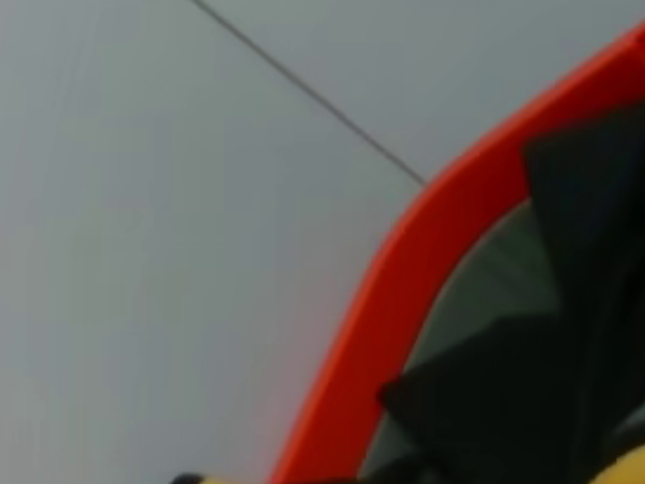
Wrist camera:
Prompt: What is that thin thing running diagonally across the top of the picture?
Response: A thin dark line on the surface

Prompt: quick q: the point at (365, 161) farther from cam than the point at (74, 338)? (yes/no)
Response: yes

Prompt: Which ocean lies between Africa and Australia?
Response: The Indian Ocean lies between Africa and Australia.

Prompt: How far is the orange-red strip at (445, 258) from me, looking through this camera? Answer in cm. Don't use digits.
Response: forty-seven centimetres

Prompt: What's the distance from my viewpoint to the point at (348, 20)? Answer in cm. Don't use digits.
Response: fifty-four centimetres

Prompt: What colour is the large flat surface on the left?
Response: The surface on the left is a pale grey.

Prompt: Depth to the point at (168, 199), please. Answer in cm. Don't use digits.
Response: forty-six centimetres

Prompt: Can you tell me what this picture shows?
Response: It is a blurry close-up of a curved red rim, with dark angular shapes inside it and bits of yellow at the bottom, against a pale grey surface with a thin dark line.

